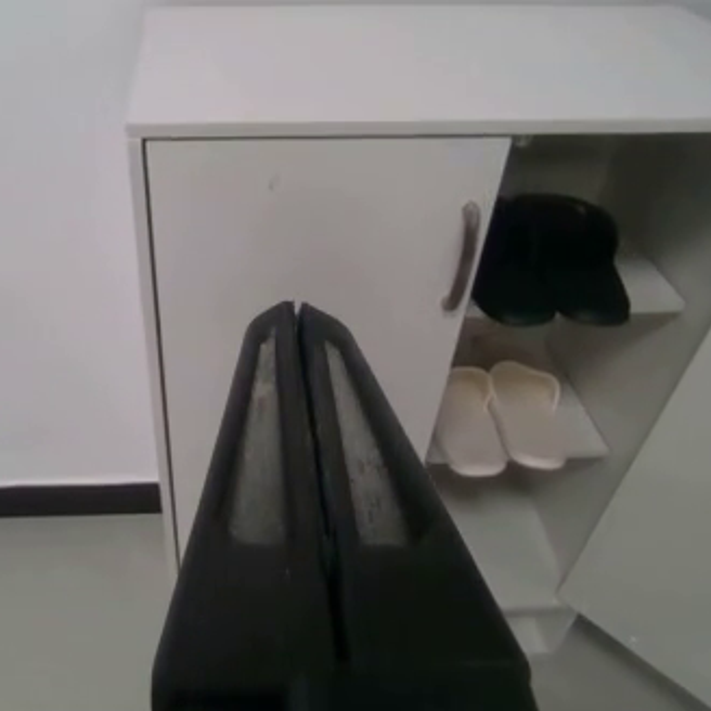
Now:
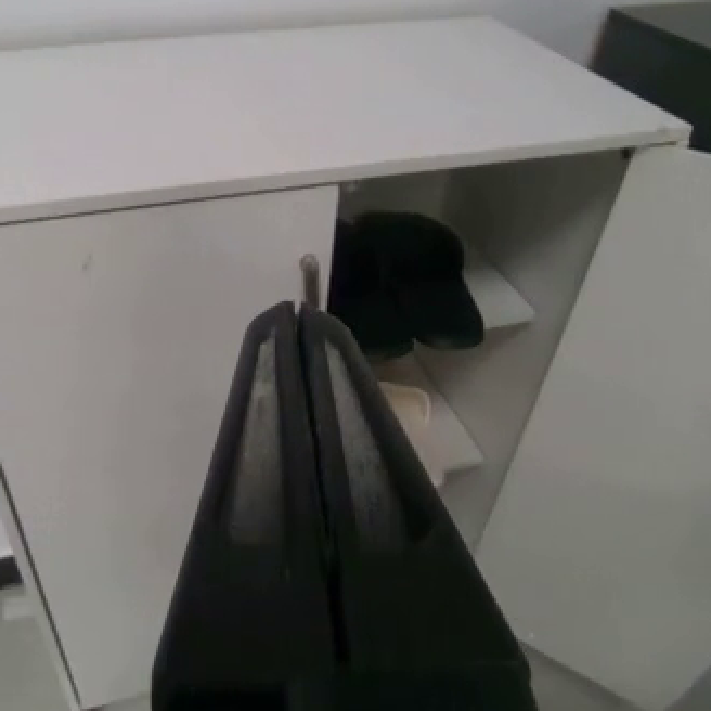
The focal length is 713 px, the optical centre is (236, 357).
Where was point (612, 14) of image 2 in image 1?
out of view
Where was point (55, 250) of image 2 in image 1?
[249, 169]
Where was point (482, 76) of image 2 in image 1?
[664, 56]
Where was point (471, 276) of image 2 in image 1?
[622, 262]
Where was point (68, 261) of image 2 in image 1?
[258, 180]
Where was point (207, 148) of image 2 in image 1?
[392, 94]
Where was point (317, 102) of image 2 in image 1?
[497, 66]
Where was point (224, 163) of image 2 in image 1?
[408, 108]
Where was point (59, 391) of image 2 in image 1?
[227, 302]
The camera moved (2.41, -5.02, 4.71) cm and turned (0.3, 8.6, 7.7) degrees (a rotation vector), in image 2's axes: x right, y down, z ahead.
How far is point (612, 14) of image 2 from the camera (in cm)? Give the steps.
Match in image 1: out of view, so can't triangulate
Depth: about 66.2 cm
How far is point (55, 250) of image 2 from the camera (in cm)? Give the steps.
Match in image 1: (249, 169)
Lens distortion: small
Without the rotation = (249, 169) rotated by (-0.3, -8.6, -7.7) degrees = (116, 178)
Disparity in y = 178 - 250 = -72 px
Pixels from centre = 178 - 357 = -179 px
Depth = (focal length * move down - pixels from centre * move ahead) / disparity = (713 * (-5.02) - (-179) * 4.71) / (-72) = (-3579.26 - (-843.09)) / (-72) = -2736.17 / (-72) = 38.0 cm
